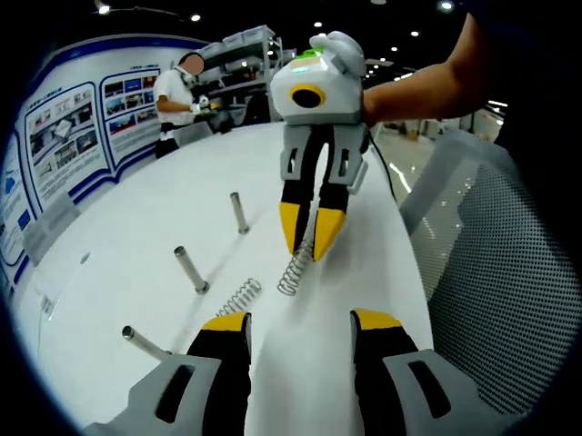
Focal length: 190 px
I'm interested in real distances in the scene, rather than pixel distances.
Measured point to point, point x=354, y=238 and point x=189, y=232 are 24.3 cm apart.
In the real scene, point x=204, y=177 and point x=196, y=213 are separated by 20.1 cm, point to point.
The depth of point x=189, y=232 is 26.8 cm.
